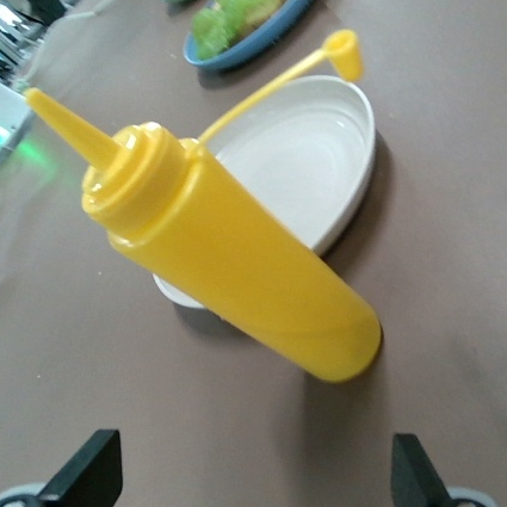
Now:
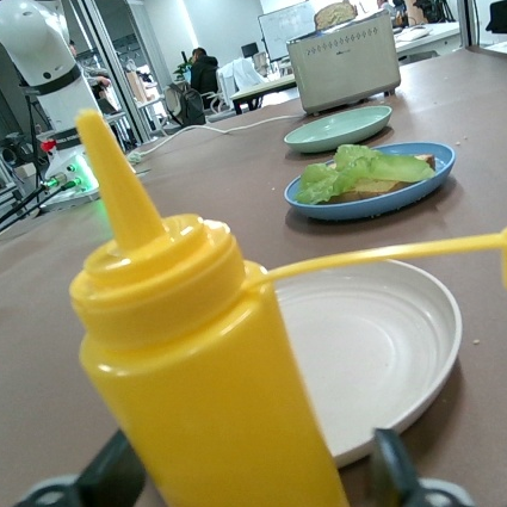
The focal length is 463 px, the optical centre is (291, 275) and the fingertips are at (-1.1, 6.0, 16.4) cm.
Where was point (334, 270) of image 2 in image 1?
[255, 110]
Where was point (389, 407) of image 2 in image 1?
[343, 198]
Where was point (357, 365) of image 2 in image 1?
[309, 179]
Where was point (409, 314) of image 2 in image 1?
[332, 118]
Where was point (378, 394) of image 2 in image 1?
[333, 193]
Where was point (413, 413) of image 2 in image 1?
[356, 193]
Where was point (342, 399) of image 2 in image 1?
[308, 209]
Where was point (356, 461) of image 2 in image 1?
[330, 247]
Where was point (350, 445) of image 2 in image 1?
[324, 237]
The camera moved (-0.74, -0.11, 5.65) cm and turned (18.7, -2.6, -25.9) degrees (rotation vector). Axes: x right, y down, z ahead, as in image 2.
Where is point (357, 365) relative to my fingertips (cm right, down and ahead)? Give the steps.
Same point in image 1: (309, 179)
Lens distortion: small
Corrected for the turn = (309, 179) rotated by (-18.7, 2.6, 25.9) degrees = (335, 349)
Disparity in x = 335 - 357 = -22 px
Pixels from centre = 335 - 291 = 44 px
Depth = (focal length * move right - pixels from centre * move ahead) / disparity = (463 * (-0.74) - 44 * 5.65) / (-22) = (-342.62 - 248.6) / (-22) = -591.22 / (-22) = 26.9 cm
Right of the camera = (x - centre x) * depth / focal length = (357 - 291) * 26.9 / 463 = 3.8 cm
Down from the camera = (y - centre y) * depth / focal length = (365 - 275) * 26.9 / 463 = 5.2 cm
From the fingertips = (right, down, depth) - fingertips = (3.8, 5.2, 26.9) - (-1.1, 6.0, 16.4) = (4.9, -0.8, 10.5) cm
Would the fingertips close on that exact spot? no
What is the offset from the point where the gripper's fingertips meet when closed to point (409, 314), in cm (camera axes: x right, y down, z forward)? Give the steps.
Same point in image 1: (332, 118)
Lens distortion: small
Corrected for the turn = (332, 118) rotated by (-18.7, 2.6, 25.9) degrees = (380, 306)
Disparity in x = 380 - 409 = -29 px
Pixels from centre = 380 - 291 = 89 px
Depth = (focal length * move right - pixels from centre * move ahead) / disparity = (463 * (-0.74) - 89 * 5.65) / (-29) = (-342.62 - 502.85) / (-29) = -845.47 / (-29) = 29.2 cm
Right of the camera = (x - centre x) * depth / focal length = (409 - 291) * 29.2 / 463 = 7.4 cm
Down from the camera = (y - centre y) * depth / focal length = (314 - 275) * 29.2 / 463 = 2.5 cm
From the fingertips = (right, down, depth) - fingertips = (7.4, 2.5, 29.2) - (-1.1, 6.0, 16.4) = (8.5, -3.5, 12.8) cm
Would the fingertips close on that exact spot? no
